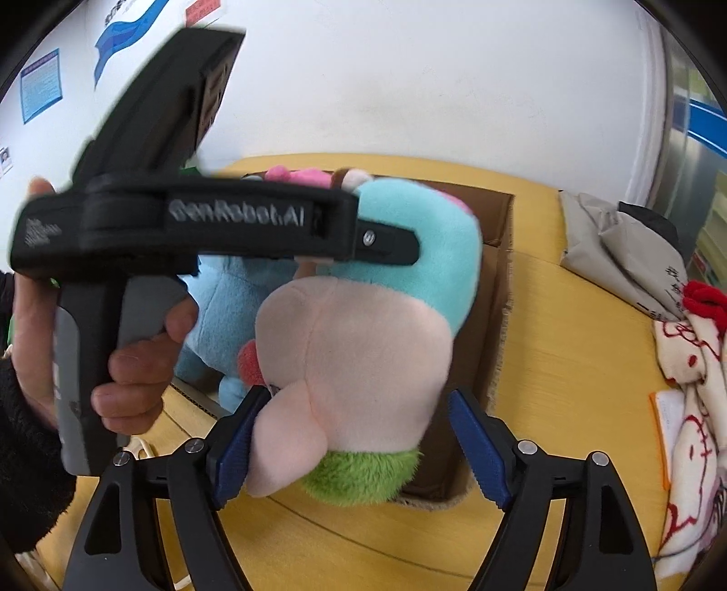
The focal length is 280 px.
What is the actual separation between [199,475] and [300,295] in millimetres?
83

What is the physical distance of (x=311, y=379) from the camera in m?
0.112

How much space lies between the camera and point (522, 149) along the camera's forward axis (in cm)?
52.3

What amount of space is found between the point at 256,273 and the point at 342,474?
146mm

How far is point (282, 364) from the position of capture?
0.117m

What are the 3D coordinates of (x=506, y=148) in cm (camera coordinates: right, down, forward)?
(36.6, -41.5, 54.3)

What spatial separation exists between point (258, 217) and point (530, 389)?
26.4 cm

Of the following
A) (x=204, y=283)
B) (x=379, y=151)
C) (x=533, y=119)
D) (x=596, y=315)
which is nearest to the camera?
(x=204, y=283)

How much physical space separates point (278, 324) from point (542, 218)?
52.9cm

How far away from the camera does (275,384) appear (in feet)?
0.390

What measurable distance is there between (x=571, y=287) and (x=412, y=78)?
608 millimetres

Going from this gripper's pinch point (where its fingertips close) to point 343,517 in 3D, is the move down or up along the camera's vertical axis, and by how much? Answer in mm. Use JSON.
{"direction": "down", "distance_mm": 115}

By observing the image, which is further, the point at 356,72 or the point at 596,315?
the point at 356,72

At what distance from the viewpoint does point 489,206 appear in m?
0.320

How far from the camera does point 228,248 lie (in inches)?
2.49

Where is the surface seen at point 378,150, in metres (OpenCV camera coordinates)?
(0.051, -0.469, 0.707)

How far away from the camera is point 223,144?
0.877m

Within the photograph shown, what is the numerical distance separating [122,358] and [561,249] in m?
0.524

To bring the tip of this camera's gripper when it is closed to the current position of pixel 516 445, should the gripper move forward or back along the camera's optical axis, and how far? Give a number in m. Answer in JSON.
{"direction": "back", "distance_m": 0.055}

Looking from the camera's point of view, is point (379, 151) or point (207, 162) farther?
point (207, 162)

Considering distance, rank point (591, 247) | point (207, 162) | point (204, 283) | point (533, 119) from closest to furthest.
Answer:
point (204, 283), point (591, 247), point (533, 119), point (207, 162)

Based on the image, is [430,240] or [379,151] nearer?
[430,240]

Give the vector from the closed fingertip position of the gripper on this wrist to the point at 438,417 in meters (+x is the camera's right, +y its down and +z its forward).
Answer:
(0.064, 0.050, 0.086)

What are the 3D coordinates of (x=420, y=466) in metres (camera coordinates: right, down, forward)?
(0.045, 0.116, 0.188)

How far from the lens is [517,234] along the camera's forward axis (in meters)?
0.399

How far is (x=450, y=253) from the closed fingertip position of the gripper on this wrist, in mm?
79

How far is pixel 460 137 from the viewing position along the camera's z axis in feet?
1.901
